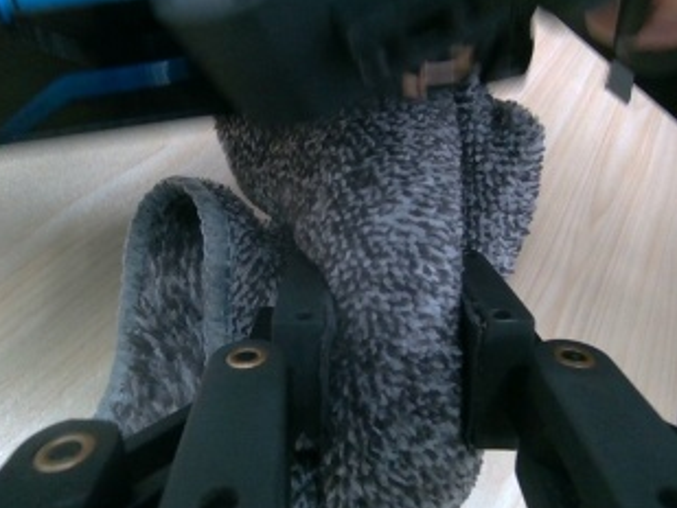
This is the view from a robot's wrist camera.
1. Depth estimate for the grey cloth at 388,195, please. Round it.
About 8 cm.
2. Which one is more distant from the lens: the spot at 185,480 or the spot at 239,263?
The spot at 239,263.
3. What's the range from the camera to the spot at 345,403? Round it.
About 7 cm.
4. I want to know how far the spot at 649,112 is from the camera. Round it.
About 36 cm.
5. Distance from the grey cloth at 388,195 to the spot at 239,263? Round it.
About 3 cm.
